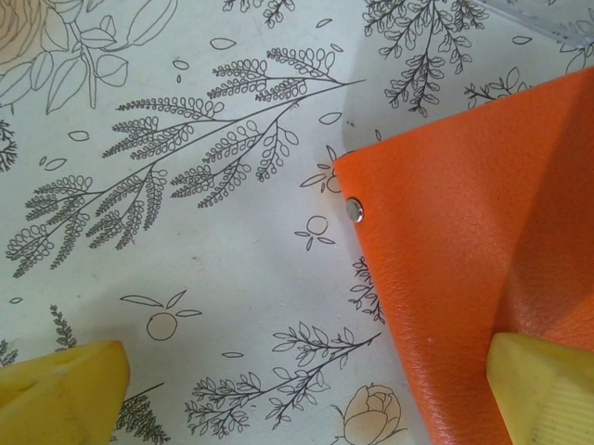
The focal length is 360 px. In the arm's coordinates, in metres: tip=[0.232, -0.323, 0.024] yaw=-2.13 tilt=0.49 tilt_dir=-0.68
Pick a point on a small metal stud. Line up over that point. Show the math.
Small metal stud: at (354, 206)
Where the gripper would land: (304, 344)
Error right in the picture ~ 0.013 m
Error up in the picture ~ 0.039 m
Picture right, in the arm's axes = (cos(yaw), sin(yaw)) = (cos(-2.13), sin(-2.13)) = (-0.531, -0.848)
Picture up, in the arm's axes = (-sin(yaw), cos(yaw)) = (0.848, -0.531)
Move = error right * picture right + error up * picture up = 0.013 * (-0.531, -0.848) + 0.039 * (0.848, -0.531) = (0.026, -0.032) m
Goal = tip + move = (0.232, -0.323) + (0.026, -0.032) = (0.258, -0.355) m
Distance to move = sqrt(0.026**2 + (-0.032)**2) = 0.041 m
Lined up before moving (within 0.02 m)? 0.041 >= 0.02, so no
